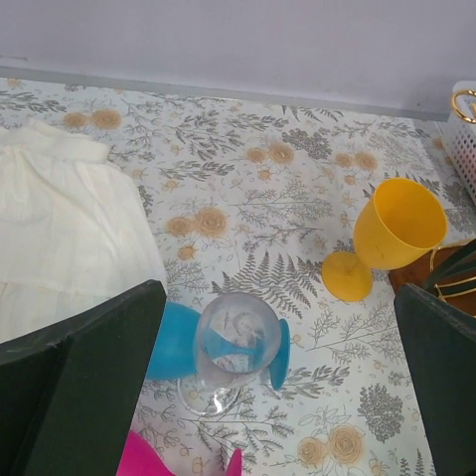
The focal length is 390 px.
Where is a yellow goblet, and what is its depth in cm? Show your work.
Position in the image: (399, 225)
Opposite edges: (360, 214), (398, 267)
Span in pixels = sqrt((398 - 360)^2 + (267 - 214)^2) = 65 px
True span: about 6.9 cm
Depth = focal length * true span / span in pixels = 390 * 6.9 / 65 = 41.4 cm
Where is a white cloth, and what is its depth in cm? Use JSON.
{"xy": [58, 235], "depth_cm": 40.5}
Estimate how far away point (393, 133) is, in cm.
69.7
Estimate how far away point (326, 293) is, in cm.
50.7
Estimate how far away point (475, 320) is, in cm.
10.3
